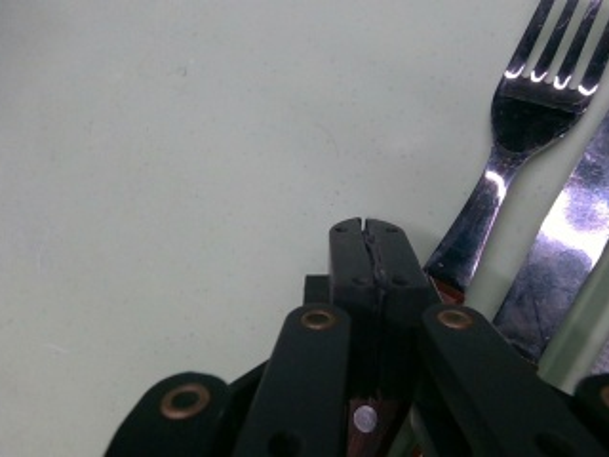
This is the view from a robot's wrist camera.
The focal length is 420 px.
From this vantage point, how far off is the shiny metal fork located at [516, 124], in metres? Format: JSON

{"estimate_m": 0.109}

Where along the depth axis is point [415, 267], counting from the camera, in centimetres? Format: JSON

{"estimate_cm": 8.1}

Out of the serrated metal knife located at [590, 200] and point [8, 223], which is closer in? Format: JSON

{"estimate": "serrated metal knife located at [590, 200]"}

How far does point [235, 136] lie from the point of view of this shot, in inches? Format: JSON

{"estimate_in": 5.9}

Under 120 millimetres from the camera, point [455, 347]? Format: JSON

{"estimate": true}

